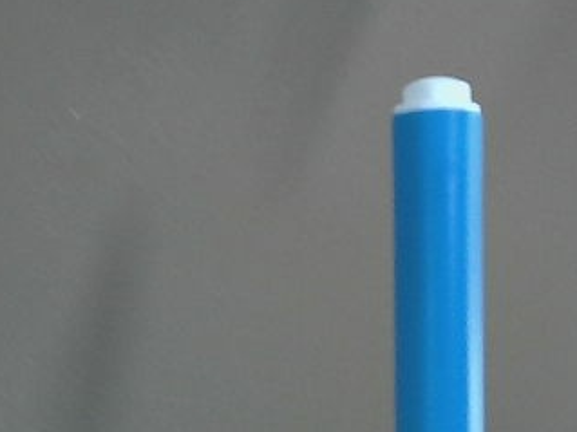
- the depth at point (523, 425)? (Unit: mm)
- Estimated at 348 mm.
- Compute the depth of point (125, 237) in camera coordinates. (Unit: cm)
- Roughly 28.5 cm from the viewpoint.
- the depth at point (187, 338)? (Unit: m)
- 0.298 m, roughly.
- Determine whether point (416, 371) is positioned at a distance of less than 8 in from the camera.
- yes
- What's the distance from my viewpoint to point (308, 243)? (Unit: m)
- Roughly 0.303 m.
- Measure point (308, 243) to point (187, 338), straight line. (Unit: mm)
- My estimate is 54 mm.
